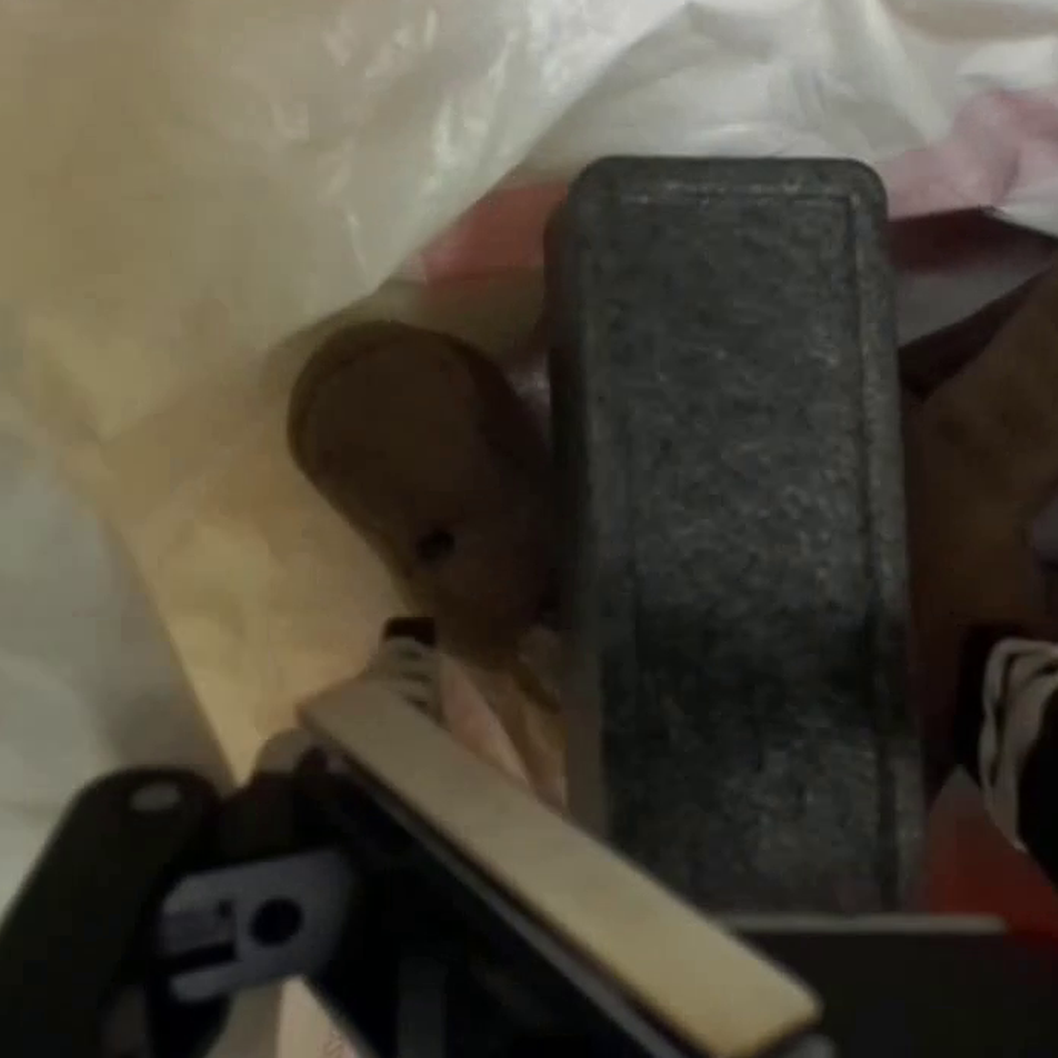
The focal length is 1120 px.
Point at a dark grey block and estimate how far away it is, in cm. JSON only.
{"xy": [723, 336], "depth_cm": 15.2}
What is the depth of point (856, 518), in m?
0.151
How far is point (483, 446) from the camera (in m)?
0.176
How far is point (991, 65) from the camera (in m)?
0.179
